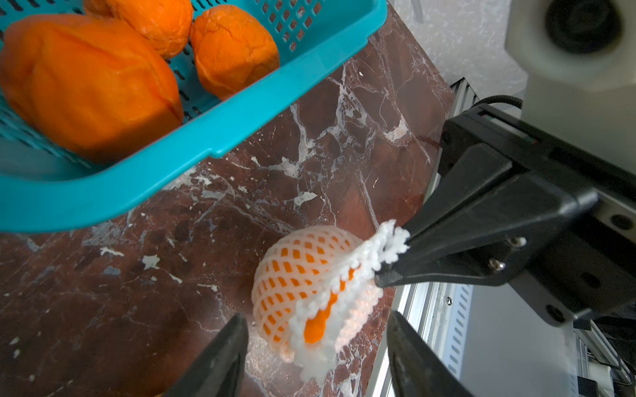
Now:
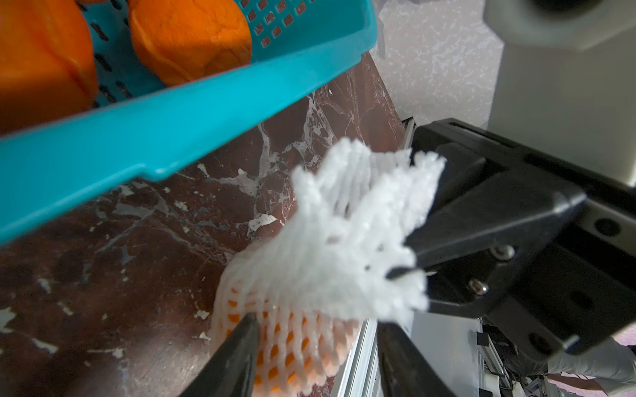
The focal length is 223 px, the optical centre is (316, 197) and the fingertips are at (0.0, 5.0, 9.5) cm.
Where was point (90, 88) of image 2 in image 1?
[179, 114]
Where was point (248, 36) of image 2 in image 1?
[274, 48]
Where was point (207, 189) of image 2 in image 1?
[259, 175]
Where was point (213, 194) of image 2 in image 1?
[264, 179]
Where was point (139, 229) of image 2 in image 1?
[217, 207]
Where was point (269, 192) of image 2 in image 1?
[309, 173]
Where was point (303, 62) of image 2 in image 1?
[316, 57]
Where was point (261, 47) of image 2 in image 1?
[290, 51]
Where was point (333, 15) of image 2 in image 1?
[344, 6]
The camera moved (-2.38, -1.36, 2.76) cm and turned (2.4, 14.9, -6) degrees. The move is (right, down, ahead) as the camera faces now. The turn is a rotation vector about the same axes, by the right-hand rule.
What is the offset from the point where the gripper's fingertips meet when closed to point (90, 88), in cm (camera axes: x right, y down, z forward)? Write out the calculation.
In image 1: (179, 114)
Lens distortion: small
Corrected for the turn = (179, 114) rotated by (-2.4, -14.9, 6) degrees = (98, 87)
Disparity in x = 98 - 90 = 8 px, too small to triangulate
Depth by eye ≈ 9.0 cm
Right of the camera ≈ -9.1 cm
Down from the camera ≈ -4.1 cm
From the fingertips = (right, down, depth) - fingertips = (-9.1, -4.1, 9.0) - (0.0, 5.0, 9.5) = (-9.1, -9.1, -0.5) cm
Between the fingers? no
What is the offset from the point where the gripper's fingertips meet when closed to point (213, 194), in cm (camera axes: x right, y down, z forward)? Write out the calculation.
In image 1: (264, 179)
Lens distortion: small
Corrected for the turn = (264, 179) rotated by (-2.4, -14.9, 6) degrees = (200, 178)
Disparity in y = 178 - 194 = -16 px
Pixels from centre = 178 - 197 = -19 px
Depth = (focal length · move down - pixels from centre · move ahead) / disparity = (223 · (-1.36) - (-19) · 2.76) / (-16) = (-303.28 - (-52.44)) / (-16) = -250.84 / (-16) = 15.7 cm
Right of the camera = (x - centre x) · depth / focal length = (213 - 316) · 15.7 / 223 = -7.3 cm
Down from the camera = (y - centre y) · depth / focal length = (194 - 197) · 15.7 / 223 = -0.2 cm
From the fingertips = (right, down, depth) - fingertips = (-7.3, -0.2, 15.7) - (0.0, 5.0, 9.5) = (-7.3, -5.2, 6.2) cm
Between the fingers? no
